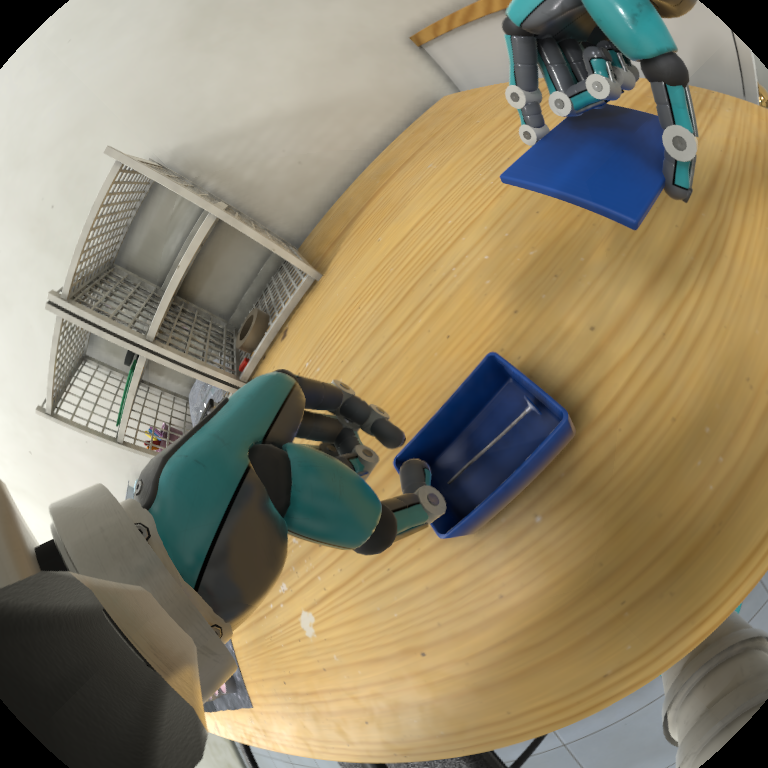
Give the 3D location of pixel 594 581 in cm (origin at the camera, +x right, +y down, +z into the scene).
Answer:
(9.1, 8.5, 8.6)

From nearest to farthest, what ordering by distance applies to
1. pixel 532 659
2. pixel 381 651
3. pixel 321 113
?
1. pixel 532 659
2. pixel 381 651
3. pixel 321 113

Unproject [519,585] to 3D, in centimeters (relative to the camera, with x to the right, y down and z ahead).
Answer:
(6.4, 9.4, 10.8)

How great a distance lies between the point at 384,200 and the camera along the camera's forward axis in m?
0.341

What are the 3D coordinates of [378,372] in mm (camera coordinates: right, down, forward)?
(-4, -9, 227)

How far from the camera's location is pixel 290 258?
33.6 centimetres

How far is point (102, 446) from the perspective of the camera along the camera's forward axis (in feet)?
1.720

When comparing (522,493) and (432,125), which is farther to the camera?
(432,125)

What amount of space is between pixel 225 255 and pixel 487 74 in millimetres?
617

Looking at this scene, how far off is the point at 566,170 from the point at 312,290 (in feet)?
1.141

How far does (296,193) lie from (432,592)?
0.593 m

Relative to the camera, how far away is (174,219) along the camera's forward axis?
0.379m

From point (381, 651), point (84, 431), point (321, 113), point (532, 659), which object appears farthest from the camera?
point (321, 113)

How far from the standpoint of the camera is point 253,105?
1.038 ft

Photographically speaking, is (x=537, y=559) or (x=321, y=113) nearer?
(x=537, y=559)

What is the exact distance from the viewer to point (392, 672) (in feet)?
0.402

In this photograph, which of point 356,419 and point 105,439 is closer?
point 356,419

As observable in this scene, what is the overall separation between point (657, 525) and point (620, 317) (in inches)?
4.01

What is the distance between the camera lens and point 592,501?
102mm

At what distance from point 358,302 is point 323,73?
48.4 cm

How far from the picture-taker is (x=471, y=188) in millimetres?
233

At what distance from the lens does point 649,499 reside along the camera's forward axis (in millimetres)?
84

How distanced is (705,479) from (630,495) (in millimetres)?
38
